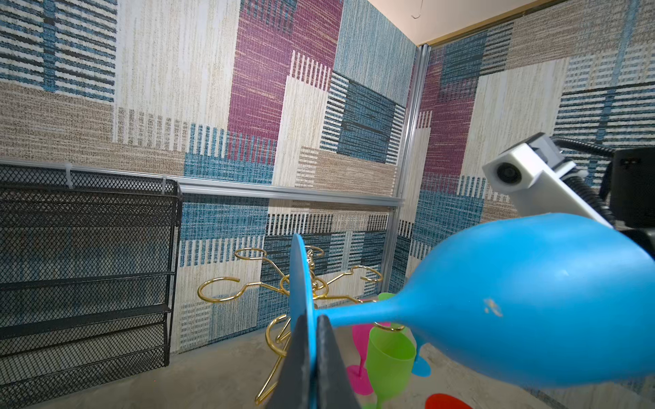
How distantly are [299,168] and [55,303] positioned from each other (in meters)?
0.56

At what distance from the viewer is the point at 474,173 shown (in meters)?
0.74

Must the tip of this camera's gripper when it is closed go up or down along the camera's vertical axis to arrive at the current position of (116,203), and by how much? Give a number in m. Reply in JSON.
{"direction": "up", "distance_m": 0.041}

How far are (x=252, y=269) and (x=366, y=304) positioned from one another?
23.52 inches

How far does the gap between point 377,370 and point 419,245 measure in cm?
57.2

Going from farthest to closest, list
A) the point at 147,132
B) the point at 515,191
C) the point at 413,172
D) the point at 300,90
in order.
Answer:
the point at 413,172 → the point at 300,90 → the point at 147,132 → the point at 515,191

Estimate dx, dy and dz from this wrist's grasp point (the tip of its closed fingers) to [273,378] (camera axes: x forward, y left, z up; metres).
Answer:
(0.417, 0.090, -0.327)

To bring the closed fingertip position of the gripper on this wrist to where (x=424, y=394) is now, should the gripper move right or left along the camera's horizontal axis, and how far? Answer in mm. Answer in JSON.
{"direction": "right", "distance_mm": 257}

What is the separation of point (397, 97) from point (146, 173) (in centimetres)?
82.2

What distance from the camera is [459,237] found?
11.2 cm

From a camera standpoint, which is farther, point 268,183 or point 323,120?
point 323,120

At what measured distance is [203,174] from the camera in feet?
1.74

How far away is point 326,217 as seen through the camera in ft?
2.55

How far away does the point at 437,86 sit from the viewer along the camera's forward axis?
0.85 m

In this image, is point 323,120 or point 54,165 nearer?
point 54,165

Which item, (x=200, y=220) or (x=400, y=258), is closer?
(x=200, y=220)

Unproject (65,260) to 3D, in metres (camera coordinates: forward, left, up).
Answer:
(0.423, 0.460, -0.109)

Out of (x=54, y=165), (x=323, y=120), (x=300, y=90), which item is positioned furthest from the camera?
(x=323, y=120)

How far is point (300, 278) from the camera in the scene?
103mm

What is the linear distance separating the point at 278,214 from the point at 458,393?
23.90 inches

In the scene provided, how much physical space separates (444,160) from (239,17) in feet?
2.44

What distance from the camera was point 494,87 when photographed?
2.305 feet

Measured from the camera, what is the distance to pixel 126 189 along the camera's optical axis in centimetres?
42.1

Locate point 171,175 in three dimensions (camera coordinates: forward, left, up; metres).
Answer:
(0.494, 0.308, 0.044)

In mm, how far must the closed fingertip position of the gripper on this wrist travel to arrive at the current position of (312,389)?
24

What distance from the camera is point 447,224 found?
2.639ft

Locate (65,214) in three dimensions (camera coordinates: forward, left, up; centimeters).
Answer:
(38.5, 41.9, -2.7)
